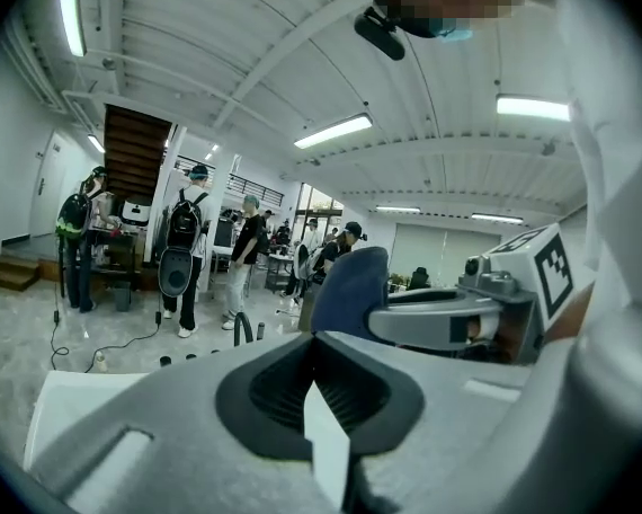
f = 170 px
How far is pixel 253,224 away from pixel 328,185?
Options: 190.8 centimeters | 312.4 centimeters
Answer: 312.4 centimeters
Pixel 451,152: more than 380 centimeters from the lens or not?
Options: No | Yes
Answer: No
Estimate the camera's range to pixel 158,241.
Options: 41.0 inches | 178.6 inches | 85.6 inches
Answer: 85.6 inches
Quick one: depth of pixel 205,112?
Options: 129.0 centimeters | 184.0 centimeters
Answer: 184.0 centimeters
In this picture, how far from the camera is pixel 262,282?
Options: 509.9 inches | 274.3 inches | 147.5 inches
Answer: 147.5 inches
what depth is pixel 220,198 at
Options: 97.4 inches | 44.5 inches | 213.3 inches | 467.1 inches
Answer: 97.4 inches
